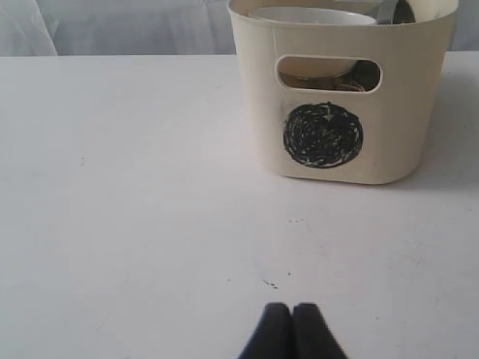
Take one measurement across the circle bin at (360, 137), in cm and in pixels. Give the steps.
Real size: about 15.2 cm
Opposite edges: (244, 91), (435, 91)
Size in the image = 435 - 244 = 191 px
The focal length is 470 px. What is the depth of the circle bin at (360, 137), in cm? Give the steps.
Depth = focal length * real size / size in the image = 470 * 15.2 / 191 = 37.4 cm
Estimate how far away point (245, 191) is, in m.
0.426
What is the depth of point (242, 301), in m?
0.323
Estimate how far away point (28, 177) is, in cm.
45.7
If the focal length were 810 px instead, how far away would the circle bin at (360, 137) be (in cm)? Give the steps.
Depth = focal length * real size / size in the image = 810 * 15.2 / 191 = 64.5 cm
